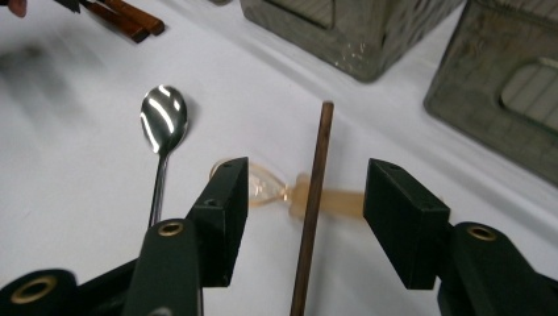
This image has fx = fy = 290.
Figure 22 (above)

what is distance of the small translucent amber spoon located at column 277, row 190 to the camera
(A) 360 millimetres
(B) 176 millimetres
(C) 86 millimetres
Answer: (B)
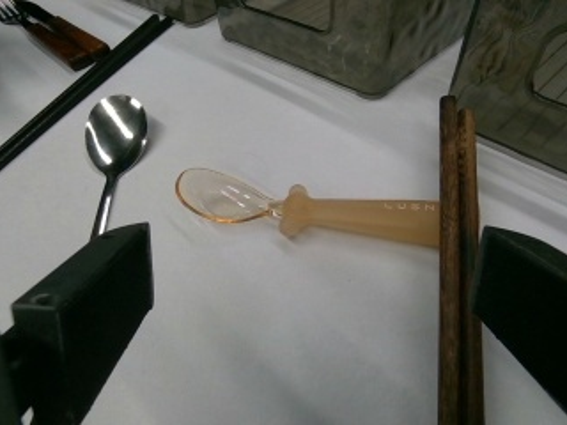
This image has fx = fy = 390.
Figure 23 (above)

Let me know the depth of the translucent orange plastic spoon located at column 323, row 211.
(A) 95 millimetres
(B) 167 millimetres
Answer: (B)
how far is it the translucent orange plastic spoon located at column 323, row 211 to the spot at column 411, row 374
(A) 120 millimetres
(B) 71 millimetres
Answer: (B)
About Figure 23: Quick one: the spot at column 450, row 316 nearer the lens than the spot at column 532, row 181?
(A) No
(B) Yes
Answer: (B)
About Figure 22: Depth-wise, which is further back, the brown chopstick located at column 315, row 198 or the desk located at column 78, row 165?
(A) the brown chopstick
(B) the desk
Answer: (B)
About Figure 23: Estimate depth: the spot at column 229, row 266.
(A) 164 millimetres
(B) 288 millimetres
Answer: (A)
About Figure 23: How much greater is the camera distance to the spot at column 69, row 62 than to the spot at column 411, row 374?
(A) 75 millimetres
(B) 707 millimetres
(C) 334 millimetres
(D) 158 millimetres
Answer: (D)
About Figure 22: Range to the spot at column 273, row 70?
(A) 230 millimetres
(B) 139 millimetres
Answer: (A)
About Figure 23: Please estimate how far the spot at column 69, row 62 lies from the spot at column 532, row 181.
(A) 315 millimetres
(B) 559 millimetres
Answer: (A)
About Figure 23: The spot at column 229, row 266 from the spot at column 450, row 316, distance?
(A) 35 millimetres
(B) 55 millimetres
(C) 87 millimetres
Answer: (C)
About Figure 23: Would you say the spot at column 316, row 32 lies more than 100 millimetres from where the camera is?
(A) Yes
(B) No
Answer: (A)
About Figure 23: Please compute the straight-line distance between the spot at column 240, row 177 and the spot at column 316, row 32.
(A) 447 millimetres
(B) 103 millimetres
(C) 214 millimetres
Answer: (B)
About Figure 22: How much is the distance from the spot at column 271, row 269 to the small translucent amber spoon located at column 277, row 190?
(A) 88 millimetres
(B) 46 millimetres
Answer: (B)
